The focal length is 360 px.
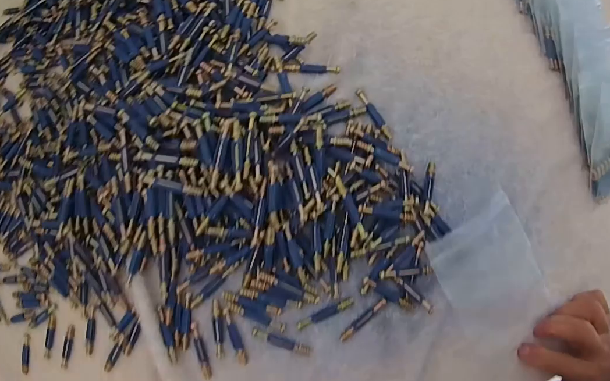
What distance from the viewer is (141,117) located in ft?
0.670

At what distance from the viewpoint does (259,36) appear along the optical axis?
0.769 feet

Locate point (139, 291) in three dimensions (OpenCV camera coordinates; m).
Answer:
(-0.108, 0.065, 0.208)

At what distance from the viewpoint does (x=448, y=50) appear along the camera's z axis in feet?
0.825

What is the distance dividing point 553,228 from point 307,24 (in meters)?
0.252

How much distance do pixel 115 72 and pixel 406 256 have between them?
0.243m

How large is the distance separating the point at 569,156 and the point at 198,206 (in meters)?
0.297

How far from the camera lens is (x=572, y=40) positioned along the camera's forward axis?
0.210 metres

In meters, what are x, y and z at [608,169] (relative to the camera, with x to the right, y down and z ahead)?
(0.271, -0.016, 0.235)

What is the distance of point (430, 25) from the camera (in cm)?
25.3

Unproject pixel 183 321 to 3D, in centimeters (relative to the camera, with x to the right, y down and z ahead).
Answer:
(-8.1, 8.6, 21.5)

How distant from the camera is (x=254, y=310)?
219mm

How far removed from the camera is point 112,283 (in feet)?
0.692

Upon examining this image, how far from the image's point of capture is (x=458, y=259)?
0.220 metres

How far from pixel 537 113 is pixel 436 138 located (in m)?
0.103

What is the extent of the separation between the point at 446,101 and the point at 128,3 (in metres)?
0.258

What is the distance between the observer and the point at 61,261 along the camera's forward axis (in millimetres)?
206

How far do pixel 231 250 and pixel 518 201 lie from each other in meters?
0.210
